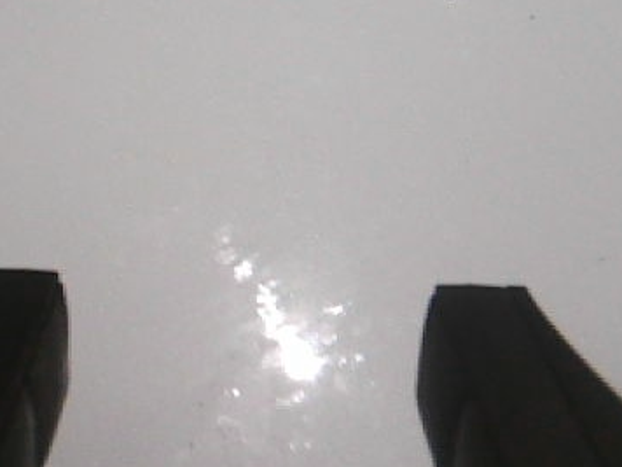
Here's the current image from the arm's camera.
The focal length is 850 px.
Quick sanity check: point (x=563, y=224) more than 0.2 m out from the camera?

Yes.

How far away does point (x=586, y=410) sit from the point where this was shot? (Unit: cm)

Roughly 9.1 cm from the viewpoint.

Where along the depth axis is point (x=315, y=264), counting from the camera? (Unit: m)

0.476 m or so.

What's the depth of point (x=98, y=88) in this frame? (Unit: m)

That's 0.578 m.

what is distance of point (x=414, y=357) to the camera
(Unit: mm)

About 439 mm.

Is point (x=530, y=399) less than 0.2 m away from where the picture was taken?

Yes.

